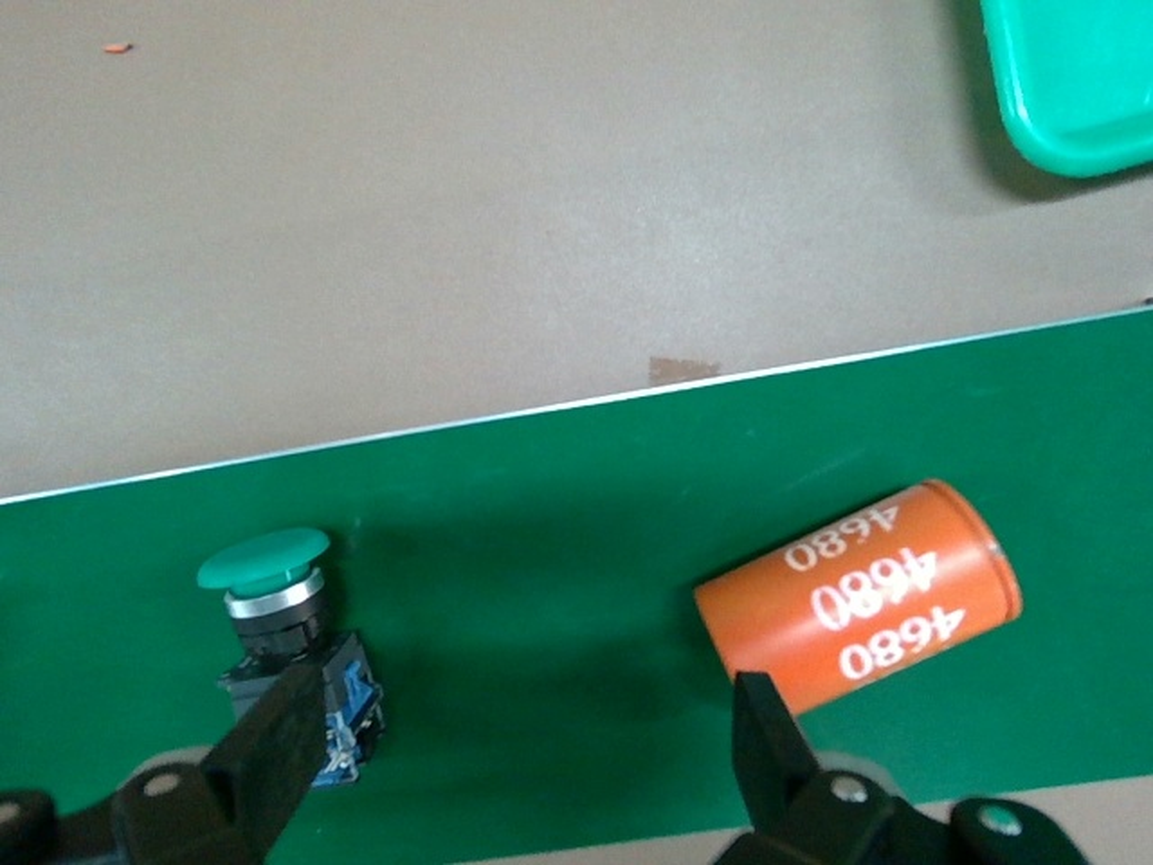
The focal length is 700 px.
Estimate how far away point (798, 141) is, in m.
0.283
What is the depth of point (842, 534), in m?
0.209
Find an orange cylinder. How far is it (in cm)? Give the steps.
Position in the image: (907, 577)
Opposite edges: (723, 660), (994, 538)
Apparent span = √((994 − 723)² + (660 − 538)²) = 297 px
Real span ≈ 8.4 cm
Depth = focal length × real span / apparent span = 700 × 8.4 / 297 = 19.8 cm
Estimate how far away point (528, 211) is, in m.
0.292
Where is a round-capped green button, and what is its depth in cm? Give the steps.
Position in the image: (258, 566)
Opposite edges: (200, 586), (329, 543)
Apparent span = √((329 − 200)² + (586 − 543)²) = 136 px
Real span ≈ 4.1 cm
Depth = focal length × real span / apparent span = 700 × 4.1 / 136 = 21.1 cm
